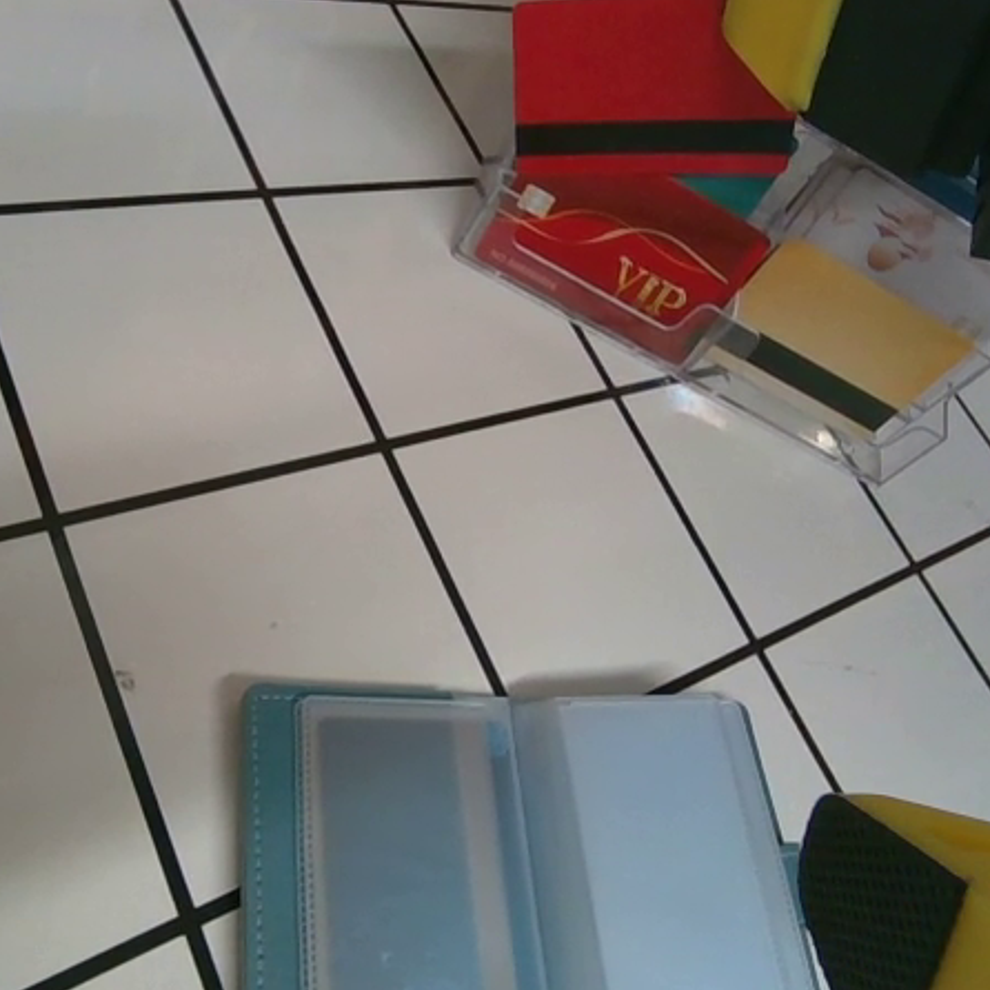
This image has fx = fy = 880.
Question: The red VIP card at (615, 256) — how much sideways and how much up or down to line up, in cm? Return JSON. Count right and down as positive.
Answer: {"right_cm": 8.6, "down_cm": -1.7}

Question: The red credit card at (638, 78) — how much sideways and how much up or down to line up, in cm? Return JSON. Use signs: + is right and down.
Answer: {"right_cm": 8.0, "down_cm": -7.3}

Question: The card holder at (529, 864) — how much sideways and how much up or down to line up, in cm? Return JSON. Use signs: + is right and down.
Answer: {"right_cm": 3.9, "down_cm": 10.3}

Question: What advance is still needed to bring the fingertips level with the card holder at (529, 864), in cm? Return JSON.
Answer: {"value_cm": 8.9}

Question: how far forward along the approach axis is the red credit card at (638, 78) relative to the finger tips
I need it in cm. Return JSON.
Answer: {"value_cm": 22.8}

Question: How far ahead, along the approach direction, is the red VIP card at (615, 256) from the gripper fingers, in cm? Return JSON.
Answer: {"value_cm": 25.1}

